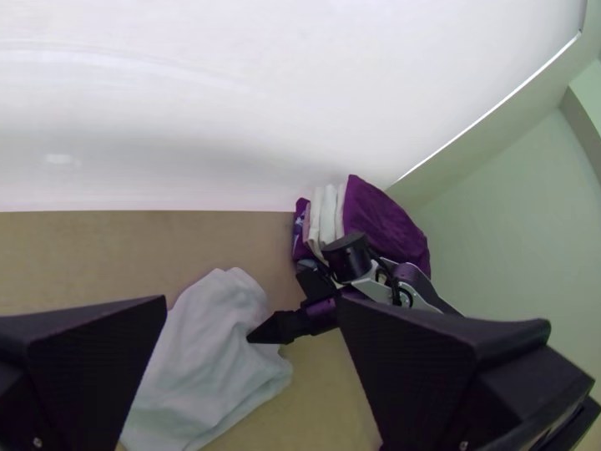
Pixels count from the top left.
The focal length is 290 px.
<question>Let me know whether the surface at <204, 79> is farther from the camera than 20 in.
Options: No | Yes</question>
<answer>No</answer>
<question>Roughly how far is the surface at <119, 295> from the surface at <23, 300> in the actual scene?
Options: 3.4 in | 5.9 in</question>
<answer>5.9 in</answer>
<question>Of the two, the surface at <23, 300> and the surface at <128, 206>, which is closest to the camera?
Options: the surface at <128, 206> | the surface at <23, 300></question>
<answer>the surface at <23, 300></answer>
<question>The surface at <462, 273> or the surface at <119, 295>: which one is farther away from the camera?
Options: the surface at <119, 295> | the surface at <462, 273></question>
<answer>the surface at <462, 273></answer>
